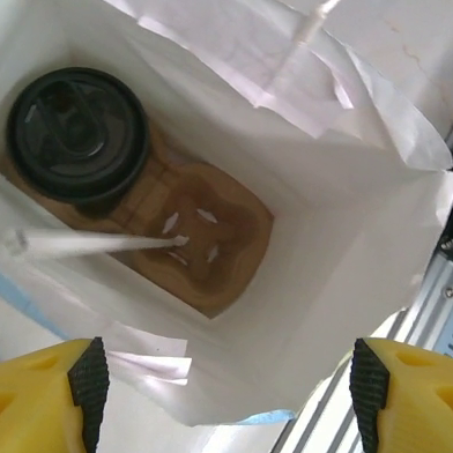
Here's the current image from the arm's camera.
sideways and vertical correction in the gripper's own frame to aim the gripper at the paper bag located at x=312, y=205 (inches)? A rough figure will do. right: 2 in, then down: 3 in
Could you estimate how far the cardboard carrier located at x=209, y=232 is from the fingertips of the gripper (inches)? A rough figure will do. 13 in
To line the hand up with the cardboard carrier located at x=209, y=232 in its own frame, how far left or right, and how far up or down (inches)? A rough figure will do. left: 1 in, then down: 6 in
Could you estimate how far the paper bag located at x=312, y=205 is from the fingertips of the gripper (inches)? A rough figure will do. 9 in
